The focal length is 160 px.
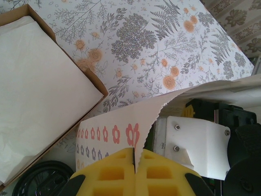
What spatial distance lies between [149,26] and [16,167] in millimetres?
425

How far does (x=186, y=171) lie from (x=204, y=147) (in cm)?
9.1

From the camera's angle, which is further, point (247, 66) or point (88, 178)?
point (247, 66)

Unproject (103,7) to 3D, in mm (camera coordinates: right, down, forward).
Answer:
(-70, -226, 391)

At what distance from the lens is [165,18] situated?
1.541 feet

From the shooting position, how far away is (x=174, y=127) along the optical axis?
0.154 metres

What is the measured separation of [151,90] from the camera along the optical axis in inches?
15.79

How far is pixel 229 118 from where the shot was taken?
17.9cm

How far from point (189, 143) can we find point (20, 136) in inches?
9.44

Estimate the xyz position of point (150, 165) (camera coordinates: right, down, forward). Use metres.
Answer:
(0.008, 0.030, 0.071)

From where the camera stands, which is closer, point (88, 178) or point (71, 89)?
point (88, 178)

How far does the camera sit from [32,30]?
273 mm

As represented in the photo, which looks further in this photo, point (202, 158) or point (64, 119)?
point (64, 119)

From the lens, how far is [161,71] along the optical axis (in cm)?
42.5

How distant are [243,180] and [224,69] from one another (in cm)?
54.0

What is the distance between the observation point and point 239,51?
0.593 meters

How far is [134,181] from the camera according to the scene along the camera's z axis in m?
0.060

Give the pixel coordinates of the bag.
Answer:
(108, 133)
